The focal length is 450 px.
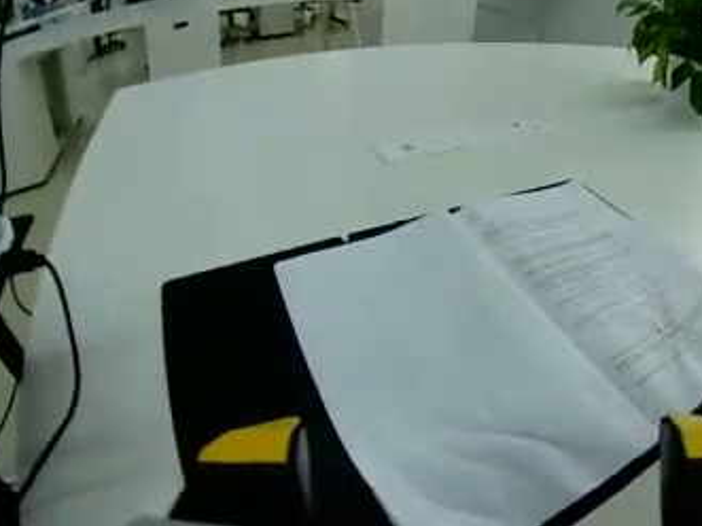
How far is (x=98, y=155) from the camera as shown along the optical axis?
2.085ft

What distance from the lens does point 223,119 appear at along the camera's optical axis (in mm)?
703

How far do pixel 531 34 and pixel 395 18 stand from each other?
1.156 meters

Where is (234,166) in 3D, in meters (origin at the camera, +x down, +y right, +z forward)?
(-0.121, -0.159, 0.573)

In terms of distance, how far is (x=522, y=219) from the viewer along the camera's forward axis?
434 millimetres

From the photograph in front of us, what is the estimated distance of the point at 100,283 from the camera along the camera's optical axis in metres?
0.408

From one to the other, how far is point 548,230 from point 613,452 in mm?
248

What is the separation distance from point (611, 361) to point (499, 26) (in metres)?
3.668

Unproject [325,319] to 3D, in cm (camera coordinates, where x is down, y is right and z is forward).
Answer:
(4.5, -2.1, 36.0)

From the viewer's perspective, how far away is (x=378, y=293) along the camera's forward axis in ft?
1.230

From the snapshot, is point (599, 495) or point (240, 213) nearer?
point (599, 495)

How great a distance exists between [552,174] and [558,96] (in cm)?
36.2

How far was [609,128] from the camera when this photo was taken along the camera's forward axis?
2.134 feet

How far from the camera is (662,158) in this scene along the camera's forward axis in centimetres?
56.6

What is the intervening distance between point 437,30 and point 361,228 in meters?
2.852

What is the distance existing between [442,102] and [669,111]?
1.715ft

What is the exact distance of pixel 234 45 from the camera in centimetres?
439.3

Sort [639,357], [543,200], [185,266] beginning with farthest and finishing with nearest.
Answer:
[543,200]
[185,266]
[639,357]

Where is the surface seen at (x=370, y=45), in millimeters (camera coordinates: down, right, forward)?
(-1475, 66, 2828)

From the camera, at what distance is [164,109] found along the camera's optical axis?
76.8 centimetres

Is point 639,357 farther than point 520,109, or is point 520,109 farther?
point 520,109

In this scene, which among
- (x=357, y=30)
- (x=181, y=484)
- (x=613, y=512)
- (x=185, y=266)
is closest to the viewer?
(x=613, y=512)

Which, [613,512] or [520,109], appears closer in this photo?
[613,512]
